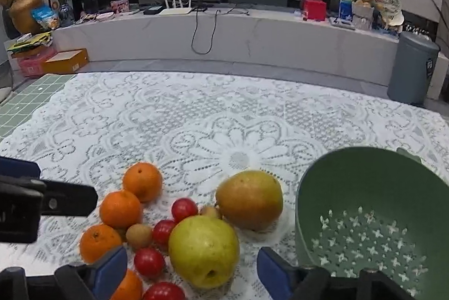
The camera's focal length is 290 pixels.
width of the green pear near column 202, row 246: 61 millimetres
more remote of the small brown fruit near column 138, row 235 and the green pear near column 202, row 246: The small brown fruit
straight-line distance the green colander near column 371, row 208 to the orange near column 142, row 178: 269 millimetres
